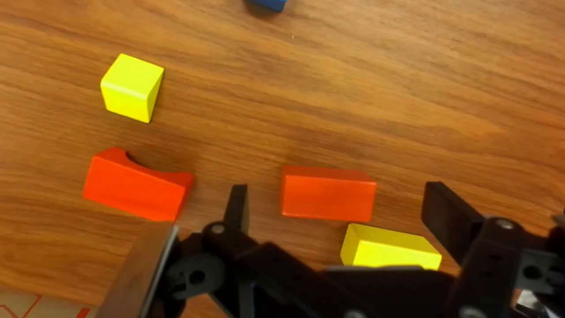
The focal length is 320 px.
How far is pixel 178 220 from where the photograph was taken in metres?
0.24

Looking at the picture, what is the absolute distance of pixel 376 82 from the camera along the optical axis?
0.743 feet

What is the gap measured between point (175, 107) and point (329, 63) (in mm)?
110

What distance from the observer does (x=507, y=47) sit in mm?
224

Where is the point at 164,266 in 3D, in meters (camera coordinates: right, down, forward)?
(-0.036, 0.032, 0.097)

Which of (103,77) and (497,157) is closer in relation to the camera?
(103,77)

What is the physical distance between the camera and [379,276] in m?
0.10

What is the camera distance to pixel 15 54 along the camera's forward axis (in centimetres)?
21.5

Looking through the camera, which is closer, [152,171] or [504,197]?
[152,171]

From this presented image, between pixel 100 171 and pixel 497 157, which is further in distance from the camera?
pixel 497 157

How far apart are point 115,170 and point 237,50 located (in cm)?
11.1

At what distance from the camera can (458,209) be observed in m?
0.13

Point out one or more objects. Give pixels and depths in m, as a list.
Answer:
- orange block (328, 196): 0.213 m
- yellow block (393, 251): 0.221 m

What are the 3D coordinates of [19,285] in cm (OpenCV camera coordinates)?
(-20.4, 9.8, 25.1)

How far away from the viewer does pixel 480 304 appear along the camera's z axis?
0.07 metres

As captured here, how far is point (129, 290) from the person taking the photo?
8.7cm

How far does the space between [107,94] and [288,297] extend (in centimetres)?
18.4

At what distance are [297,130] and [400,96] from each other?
3.00 inches
